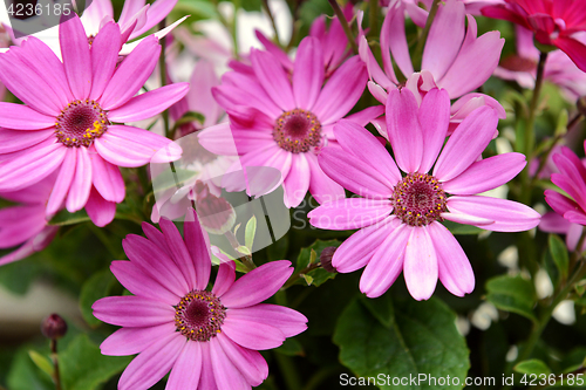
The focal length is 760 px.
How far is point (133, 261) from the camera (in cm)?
19.0
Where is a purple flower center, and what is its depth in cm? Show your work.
Position in the image: (81, 123)
Endpoints: (56, 136), (104, 111)
Apparent size = sqrt((104 - 56)**2 + (136 - 111)**2) = 54 px
True size ~ 1.4 cm
Distance = focal length * true size / apparent size = 760 * 1.4 / 54 = 19.7 cm
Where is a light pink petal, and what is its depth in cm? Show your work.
Position in the image: (496, 212)
Endpoints: (448, 202), (538, 221)
Apparent size = sqrt((538 - 448)**2 + (221 - 202)**2) = 92 px
True size ~ 2.3 cm
Distance = focal length * true size / apparent size = 760 * 2.3 / 92 = 19.0 cm
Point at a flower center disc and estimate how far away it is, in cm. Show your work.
Position in the image: (418, 199)
Endpoints: (394, 191), (447, 209)
Apparent size = sqrt((447 - 394)**2 + (209 - 191)**2) = 56 px
True size ~ 1.4 cm
Distance = focal length * true size / apparent size = 760 * 1.4 / 56 = 19.0 cm
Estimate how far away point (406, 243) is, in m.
0.190
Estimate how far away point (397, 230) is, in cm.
19.3
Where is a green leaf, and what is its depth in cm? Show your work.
Position in the image: (403, 343)
Endpoints: (334, 334), (468, 351)
Apparent size = sqrt((468 - 334)**2 + (351 - 334)**2) = 135 px
True size ~ 4.0 cm
Distance = focal length * true size / apparent size = 760 * 4.0 / 135 = 22.5 cm
